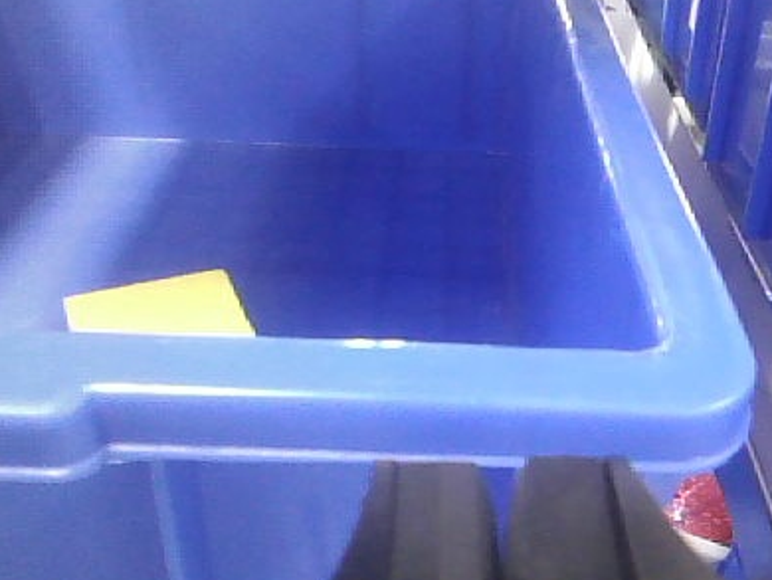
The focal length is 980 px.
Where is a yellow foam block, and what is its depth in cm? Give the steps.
Location: (193, 303)
Edges: (64, 302), (240, 302)
Apparent size = 240 - 64 = 176 px
Physical size ≈ 6.3 cm
Depth = focal length · physical size / apparent size = 980 · 6.3 / 176 = 35.1 cm
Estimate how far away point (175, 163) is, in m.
0.589
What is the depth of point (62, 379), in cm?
15.2
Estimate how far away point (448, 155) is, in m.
0.619
